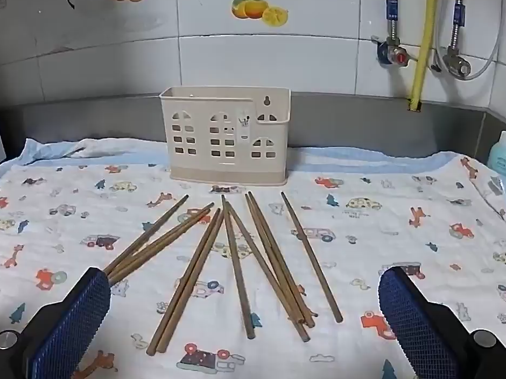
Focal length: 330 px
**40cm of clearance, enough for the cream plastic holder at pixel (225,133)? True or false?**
True

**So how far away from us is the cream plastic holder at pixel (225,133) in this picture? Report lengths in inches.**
19.3in

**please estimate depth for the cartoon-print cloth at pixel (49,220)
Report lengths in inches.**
17.3in

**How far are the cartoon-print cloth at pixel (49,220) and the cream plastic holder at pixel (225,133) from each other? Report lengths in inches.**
11.9in

